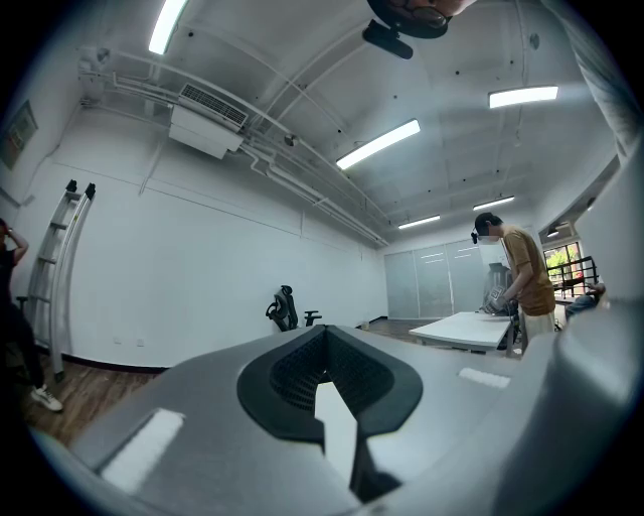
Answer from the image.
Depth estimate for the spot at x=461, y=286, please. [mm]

Approx. 7197 mm.

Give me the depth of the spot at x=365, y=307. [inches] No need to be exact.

Approx. 335 in.

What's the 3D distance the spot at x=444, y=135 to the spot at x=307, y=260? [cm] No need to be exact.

Approx. 713 cm.

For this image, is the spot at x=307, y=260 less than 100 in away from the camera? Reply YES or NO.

NO.

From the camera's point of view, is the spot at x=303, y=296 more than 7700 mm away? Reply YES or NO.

NO.

